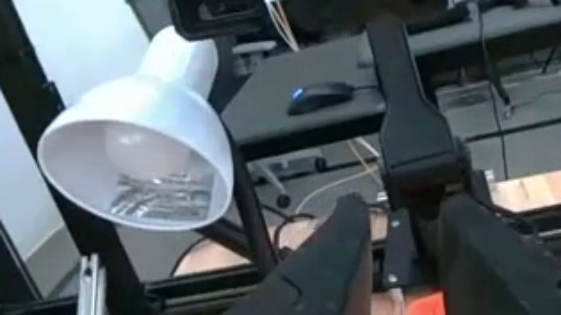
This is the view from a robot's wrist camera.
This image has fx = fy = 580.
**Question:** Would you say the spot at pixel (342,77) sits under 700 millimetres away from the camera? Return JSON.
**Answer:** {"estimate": false}

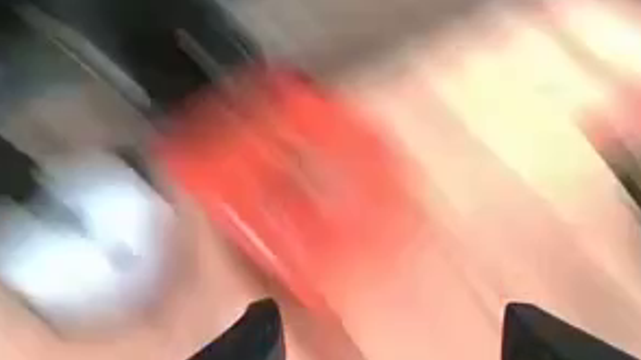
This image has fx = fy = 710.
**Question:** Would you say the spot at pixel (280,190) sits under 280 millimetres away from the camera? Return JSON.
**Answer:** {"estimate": false}

